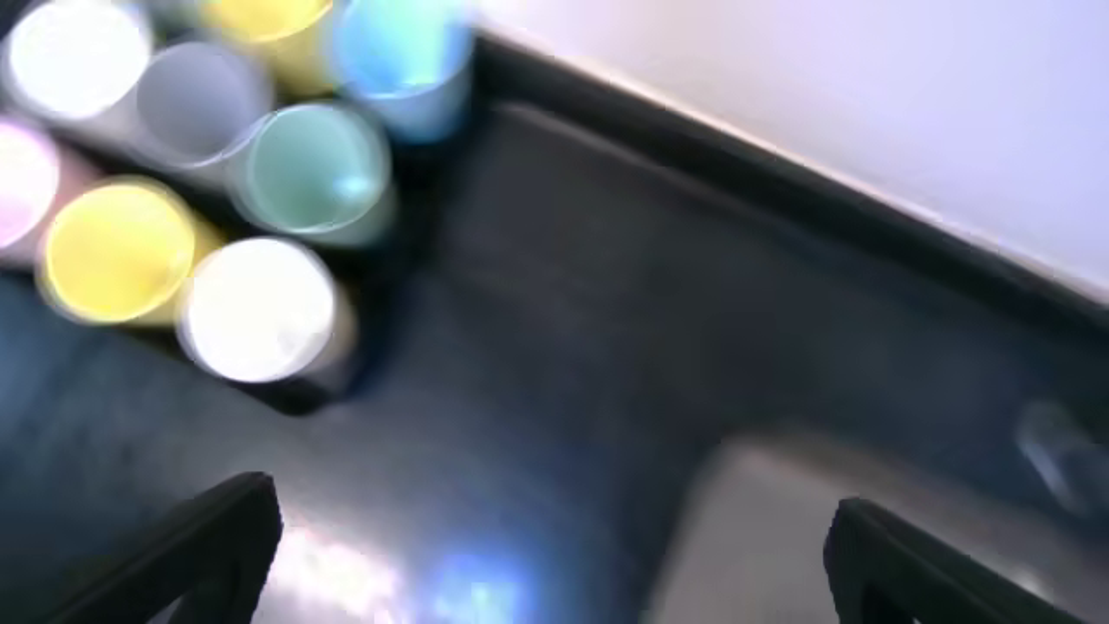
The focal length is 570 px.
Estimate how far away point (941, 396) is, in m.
0.389
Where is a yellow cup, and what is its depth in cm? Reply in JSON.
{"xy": [129, 241], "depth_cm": 32.9}
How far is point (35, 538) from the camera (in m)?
0.362
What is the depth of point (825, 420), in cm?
38.6
